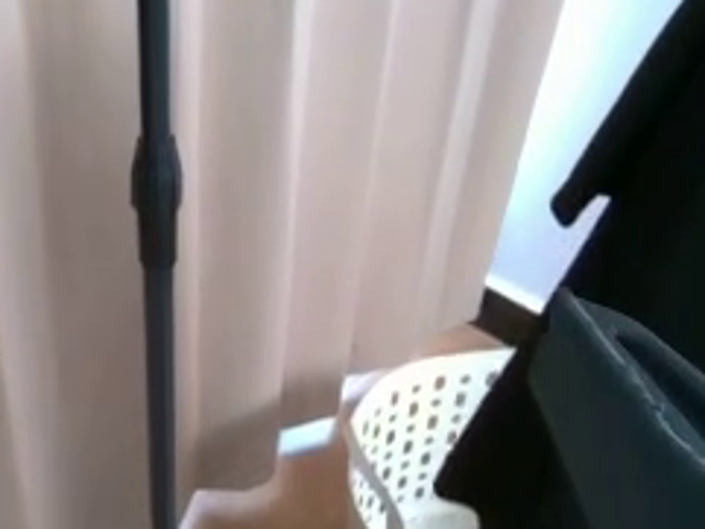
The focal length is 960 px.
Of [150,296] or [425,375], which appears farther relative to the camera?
[425,375]

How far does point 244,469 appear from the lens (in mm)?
1393

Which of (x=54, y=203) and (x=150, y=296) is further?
(x=54, y=203)

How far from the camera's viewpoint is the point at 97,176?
0.932m

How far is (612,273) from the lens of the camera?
67.2 centimetres

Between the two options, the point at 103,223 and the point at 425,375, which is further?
the point at 425,375

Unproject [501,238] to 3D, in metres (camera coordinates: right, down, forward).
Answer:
(0.236, -0.040, 1.723)

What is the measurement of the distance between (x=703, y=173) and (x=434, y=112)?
753 mm

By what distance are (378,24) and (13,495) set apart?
65.8 centimetres

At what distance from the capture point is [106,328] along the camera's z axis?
1050 mm

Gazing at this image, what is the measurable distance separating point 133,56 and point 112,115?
0.198ft

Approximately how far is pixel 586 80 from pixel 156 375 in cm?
100.4

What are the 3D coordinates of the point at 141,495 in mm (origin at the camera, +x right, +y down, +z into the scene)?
(-280, 309, 1246)

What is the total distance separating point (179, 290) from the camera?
3.614 ft

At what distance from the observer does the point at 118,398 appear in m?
1.125

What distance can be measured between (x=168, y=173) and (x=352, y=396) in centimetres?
104.4

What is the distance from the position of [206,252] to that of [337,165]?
0.671 ft

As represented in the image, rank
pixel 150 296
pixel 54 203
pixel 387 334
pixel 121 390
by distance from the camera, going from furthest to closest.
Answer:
pixel 387 334 → pixel 121 390 → pixel 54 203 → pixel 150 296

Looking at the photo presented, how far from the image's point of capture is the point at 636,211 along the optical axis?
0.656 m

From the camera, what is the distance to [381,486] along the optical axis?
1060 millimetres

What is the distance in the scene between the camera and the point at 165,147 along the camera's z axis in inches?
23.19

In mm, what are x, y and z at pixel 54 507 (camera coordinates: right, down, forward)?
(-364, 298, 1121)

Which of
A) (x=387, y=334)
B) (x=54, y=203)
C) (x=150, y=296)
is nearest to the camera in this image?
(x=150, y=296)
